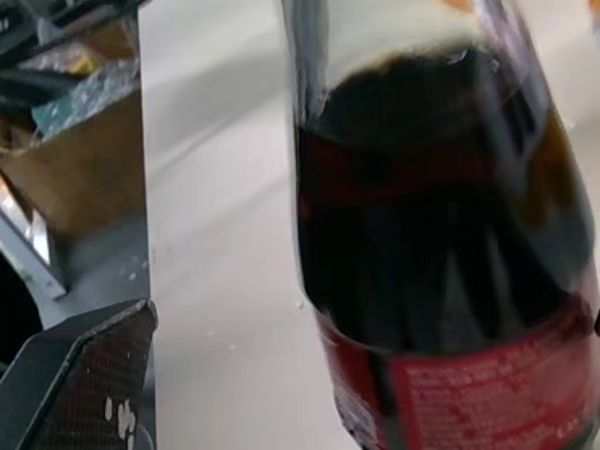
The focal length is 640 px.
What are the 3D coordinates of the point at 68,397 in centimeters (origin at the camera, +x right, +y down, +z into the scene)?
(-2.6, 1.9, 6.8)

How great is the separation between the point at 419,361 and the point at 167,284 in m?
0.199

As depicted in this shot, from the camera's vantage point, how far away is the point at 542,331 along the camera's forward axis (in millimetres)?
101

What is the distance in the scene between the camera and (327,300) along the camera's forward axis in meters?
0.108

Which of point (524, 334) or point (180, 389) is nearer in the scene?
point (524, 334)

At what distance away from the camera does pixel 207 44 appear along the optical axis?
45.1 centimetres

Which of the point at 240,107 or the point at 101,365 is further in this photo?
the point at 240,107

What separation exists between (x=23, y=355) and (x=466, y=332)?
0.209 ft

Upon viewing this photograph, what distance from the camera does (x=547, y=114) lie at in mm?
99

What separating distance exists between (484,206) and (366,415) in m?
0.048

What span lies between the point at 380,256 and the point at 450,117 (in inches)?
0.89

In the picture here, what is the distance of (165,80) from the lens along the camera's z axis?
0.433 metres

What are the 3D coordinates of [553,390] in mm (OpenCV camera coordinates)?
(43, 28, 107)

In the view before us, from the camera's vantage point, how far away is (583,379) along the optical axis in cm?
11.1

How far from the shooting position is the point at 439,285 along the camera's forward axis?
0.097 m

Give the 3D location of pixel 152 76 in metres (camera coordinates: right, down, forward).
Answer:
(-0.100, -0.100, 0.444)

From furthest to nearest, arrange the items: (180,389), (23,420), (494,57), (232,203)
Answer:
(232,203) → (180,389) → (494,57) → (23,420)

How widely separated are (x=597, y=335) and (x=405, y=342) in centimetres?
3.6

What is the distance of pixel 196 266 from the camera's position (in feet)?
0.948

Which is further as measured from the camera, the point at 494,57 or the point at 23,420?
the point at 494,57

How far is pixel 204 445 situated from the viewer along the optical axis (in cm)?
21.5

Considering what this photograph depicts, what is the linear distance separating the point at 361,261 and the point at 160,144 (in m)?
0.297

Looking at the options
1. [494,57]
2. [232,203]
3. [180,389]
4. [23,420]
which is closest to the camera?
[23,420]
